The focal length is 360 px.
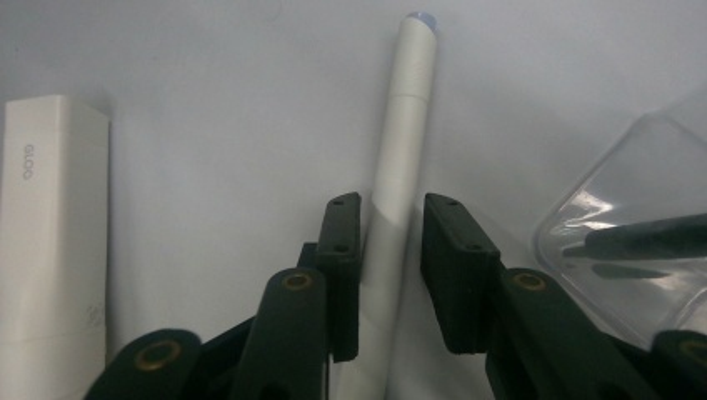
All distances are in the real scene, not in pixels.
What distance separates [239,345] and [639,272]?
0.368ft

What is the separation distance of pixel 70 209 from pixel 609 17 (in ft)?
0.587

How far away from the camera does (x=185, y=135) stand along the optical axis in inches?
4.89

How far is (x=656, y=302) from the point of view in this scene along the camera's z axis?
103 millimetres

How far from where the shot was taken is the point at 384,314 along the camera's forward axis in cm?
9.8

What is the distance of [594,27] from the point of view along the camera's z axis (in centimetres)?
11.8

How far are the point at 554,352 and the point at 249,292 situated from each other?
88 millimetres

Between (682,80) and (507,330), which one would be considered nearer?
(507,330)

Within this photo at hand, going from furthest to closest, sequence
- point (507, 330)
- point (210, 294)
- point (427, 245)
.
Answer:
point (210, 294)
point (427, 245)
point (507, 330)

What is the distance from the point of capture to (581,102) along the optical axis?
0.375 feet

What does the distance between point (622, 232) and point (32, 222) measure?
15.7 centimetres

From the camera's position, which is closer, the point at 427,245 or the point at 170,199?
the point at 427,245

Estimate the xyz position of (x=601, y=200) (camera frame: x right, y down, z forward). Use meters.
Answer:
(0.075, 0.000, 0.109)

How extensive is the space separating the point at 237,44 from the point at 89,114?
0.054 metres

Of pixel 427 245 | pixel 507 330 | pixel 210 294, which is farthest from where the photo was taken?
pixel 210 294

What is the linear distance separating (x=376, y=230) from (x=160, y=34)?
107 mm

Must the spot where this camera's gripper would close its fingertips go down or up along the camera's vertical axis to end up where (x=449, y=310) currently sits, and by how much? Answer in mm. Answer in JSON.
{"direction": "down", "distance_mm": 17}

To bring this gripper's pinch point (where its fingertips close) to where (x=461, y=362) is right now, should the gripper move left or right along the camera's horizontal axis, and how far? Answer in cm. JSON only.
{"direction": "right", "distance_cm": 2.3}

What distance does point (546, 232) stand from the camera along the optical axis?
0.109 metres

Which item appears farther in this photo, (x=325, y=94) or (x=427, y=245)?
(x=325, y=94)

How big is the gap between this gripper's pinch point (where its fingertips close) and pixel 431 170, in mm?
22

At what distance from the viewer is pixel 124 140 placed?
0.413 feet

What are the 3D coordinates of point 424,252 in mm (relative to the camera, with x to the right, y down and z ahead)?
(21, 15, 105)

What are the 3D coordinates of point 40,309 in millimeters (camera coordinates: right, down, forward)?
(-84, 30, 97)

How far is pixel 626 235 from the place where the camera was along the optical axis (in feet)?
0.281

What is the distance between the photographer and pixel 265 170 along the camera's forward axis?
0.120 meters

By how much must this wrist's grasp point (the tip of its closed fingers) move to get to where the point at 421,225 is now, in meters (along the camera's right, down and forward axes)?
(0.012, 0.002, 0.001)
